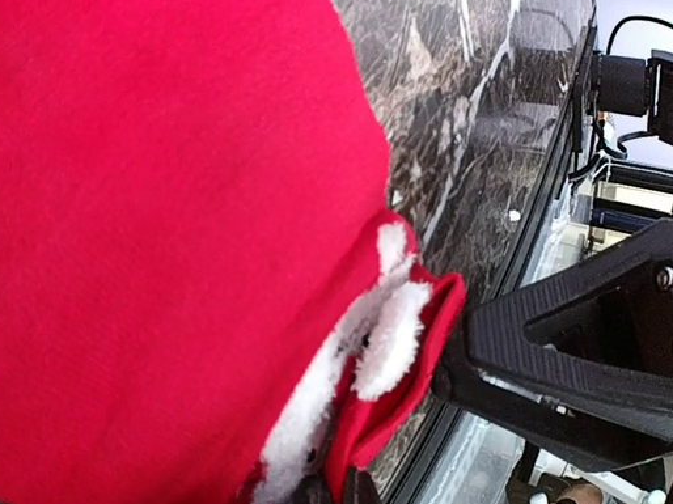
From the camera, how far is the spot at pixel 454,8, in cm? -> Around 11.6 cm.
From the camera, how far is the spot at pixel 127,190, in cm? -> Around 4.7 cm.
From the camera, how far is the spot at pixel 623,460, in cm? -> Around 11.3 cm.
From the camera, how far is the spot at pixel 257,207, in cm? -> Around 6.4 cm.
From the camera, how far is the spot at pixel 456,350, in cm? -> Around 12.7 cm.
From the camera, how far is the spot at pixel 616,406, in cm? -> Around 9.3 cm.
